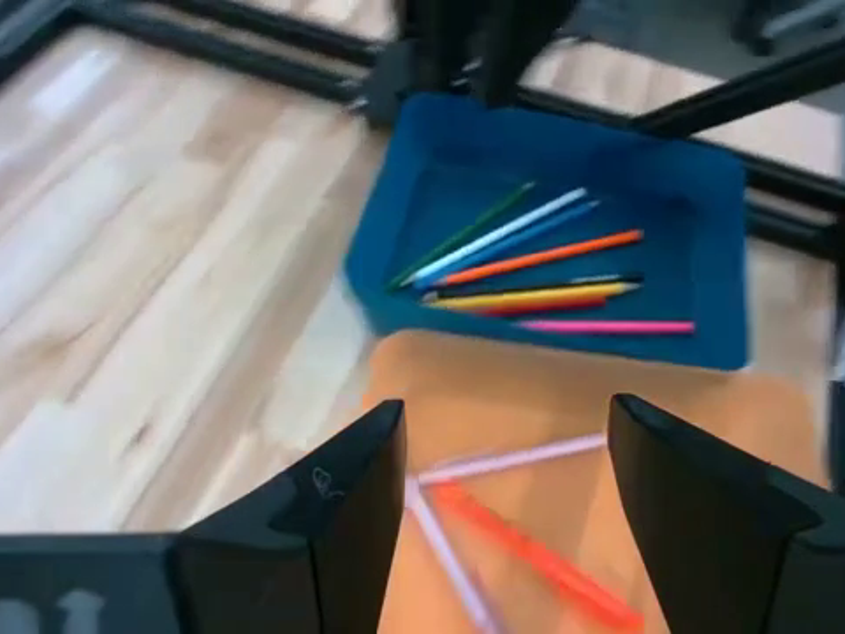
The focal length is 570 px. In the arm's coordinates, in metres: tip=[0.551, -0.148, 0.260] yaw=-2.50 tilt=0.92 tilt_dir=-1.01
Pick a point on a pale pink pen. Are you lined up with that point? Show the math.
Pale pink pen: at (456, 575)
Going straight down, the gripper lands at: (423, 596)
Error right in the image ≈ 0.018 m
Error up in the image ≈ 0.011 m
Image right, in the arm's axes = (cos(yaw), sin(yaw)) = (cos(-2.50), sin(-2.50)) = (-0.801, -0.598)
Image up, in the arm's axes = (-sin(yaw), cos(yaw)) = (0.598, -0.801)
Move = error right · image right + error up · image up = 0.018 · (-0.801, -0.598) + 0.011 · (0.598, -0.801) = (-0.008, -0.020) m
Target = tip + move = (0.551, -0.148) + (-0.008, -0.020) = (0.543, -0.168) m
Distance to move = √((-0.008)² + (-0.020)²) = 0.022 m
Lined up (within 0.02 m)? 0.022 ≥ 0.02, so no
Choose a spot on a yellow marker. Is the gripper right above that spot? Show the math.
Yellow marker: at (492, 300)
Going straight down, the gripper lands at: (423, 596)
Error right in the image ≈ 0.043 m
Error up in the image ≈ 0.194 m
Image right, in the arm's axes = (cos(yaw), sin(yaw)) = (cos(-2.50), sin(-2.50)) = (-0.801, -0.598)
Image up, in the arm's axes = (-sin(yaw), cos(yaw)) = (0.598, -0.801)
Move = error right · image right + error up · image up = 0.043 · (-0.801, -0.598) + 0.194 · (0.598, -0.801) = (0.082, -0.181) m
Target = tip + move = (0.551, -0.148) + (0.082, -0.181) = (0.633, -0.329) m
Distance to move = √(0.082² + (-0.181)²) = 0.199 m
Lined up (within 0.02 m)? 0.199 ≥ 0.02, so no
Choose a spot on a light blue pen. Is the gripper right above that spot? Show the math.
Light blue pen: at (574, 212)
Going straight down, the gripper lands at: (423, 596)
Error right in the image ≈ 0.111 m
Error up in the image ≈ 0.281 m
Image right, in the arm's axes = (cos(yaw), sin(yaw)) = (cos(-2.50), sin(-2.50)) = (-0.801, -0.598)
Image up, in the arm's axes = (-sin(yaw), cos(yaw)) = (0.598, -0.801)
Move = error right · image right + error up · image up = 0.111 · (-0.801, -0.598) + 0.281 · (0.598, -0.801) = (0.079, -0.291) m
Target = tip + move = (0.551, -0.148) + (0.079, -0.291) = (0.630, -0.439) m
Distance to move = √(0.079² + (-0.291)²) = 0.302 m
Lined up (within 0.02 m)? 0.302 ≥ 0.02, so no
